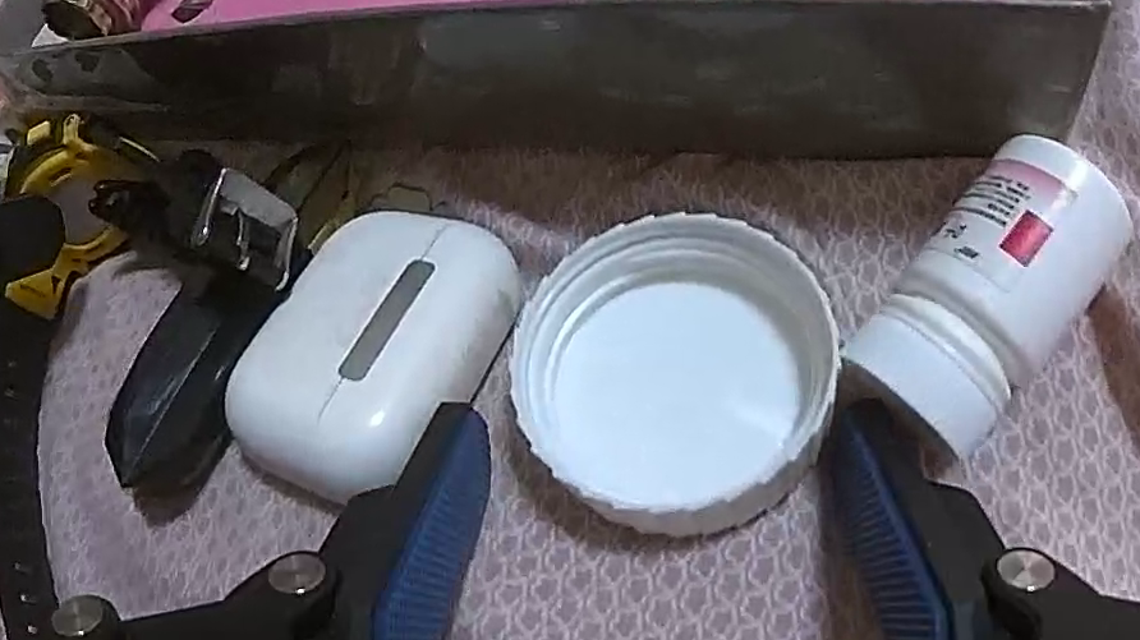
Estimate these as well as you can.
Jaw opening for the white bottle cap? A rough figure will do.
2 inches
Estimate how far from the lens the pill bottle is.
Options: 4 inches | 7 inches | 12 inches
4 inches
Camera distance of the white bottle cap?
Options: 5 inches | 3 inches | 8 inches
5 inches
